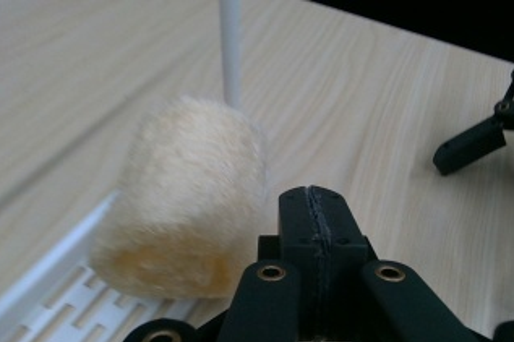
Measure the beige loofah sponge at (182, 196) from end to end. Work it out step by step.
Actual span ~ 8.3 cm
Endpoints: (166, 297), (198, 102)
Apparent span = sqrt((198 - 166)**2 + (297 - 102)**2) = 198 px
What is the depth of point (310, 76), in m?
0.283
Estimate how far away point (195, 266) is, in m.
0.132
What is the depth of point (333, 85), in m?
0.279
